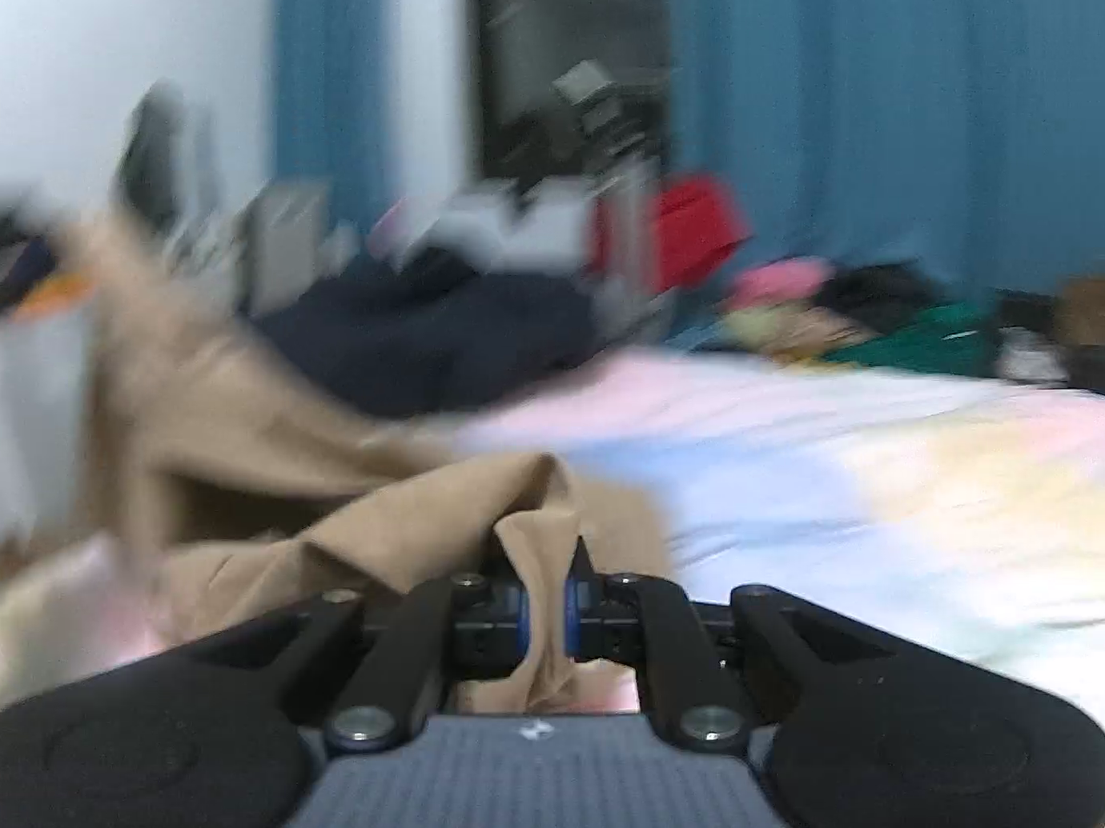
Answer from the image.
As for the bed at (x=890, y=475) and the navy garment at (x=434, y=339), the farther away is the navy garment.
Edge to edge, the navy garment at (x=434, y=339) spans 7.1 in.
